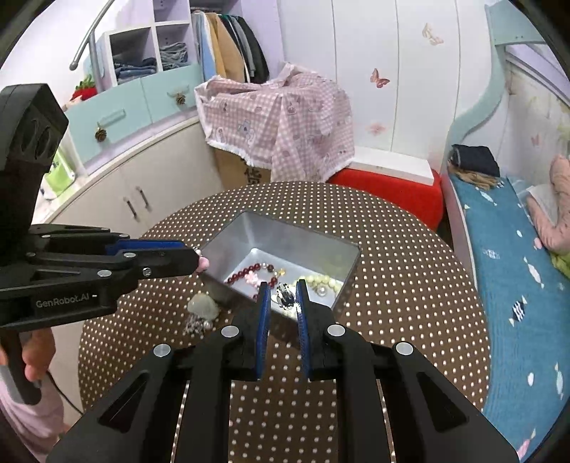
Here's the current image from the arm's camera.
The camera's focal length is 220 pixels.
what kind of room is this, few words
a bedroom

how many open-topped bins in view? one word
One

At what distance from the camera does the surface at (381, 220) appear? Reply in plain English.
Its depth is about 32.3 cm.

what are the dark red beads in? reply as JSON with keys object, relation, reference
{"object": "dark red beads", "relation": "in", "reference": "grey bin"}

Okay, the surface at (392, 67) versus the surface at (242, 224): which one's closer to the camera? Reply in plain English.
I'd say the surface at (242, 224).

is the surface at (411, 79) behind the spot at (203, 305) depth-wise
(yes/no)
Yes

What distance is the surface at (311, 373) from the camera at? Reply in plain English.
The depth is 6.7 cm.

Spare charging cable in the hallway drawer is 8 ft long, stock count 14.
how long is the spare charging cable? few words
8 ft

